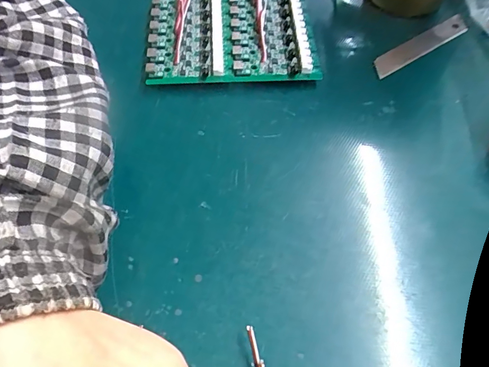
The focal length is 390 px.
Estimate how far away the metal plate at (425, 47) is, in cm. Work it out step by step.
Opposite edges: (375, 70), (463, 21)
Real size ≈ 7.7 cm
Size in pixels = sqrt((463 - 375)^2 + (70 - 21)^2) = 101 px
Depth = focal length * real size / size in pixels = 390 * 7.7 / 101 = 29.7 cm
